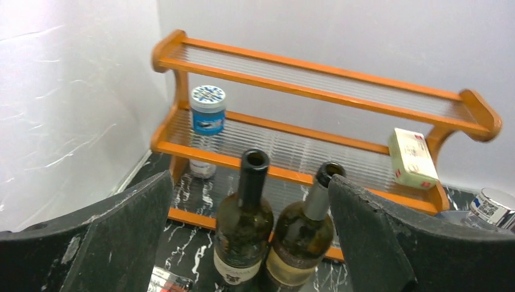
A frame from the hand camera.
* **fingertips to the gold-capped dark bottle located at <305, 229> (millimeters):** 184
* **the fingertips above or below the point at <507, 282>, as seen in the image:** above
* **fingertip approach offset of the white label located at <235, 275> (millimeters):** 16
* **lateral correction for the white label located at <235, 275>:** left
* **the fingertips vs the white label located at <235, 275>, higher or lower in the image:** higher
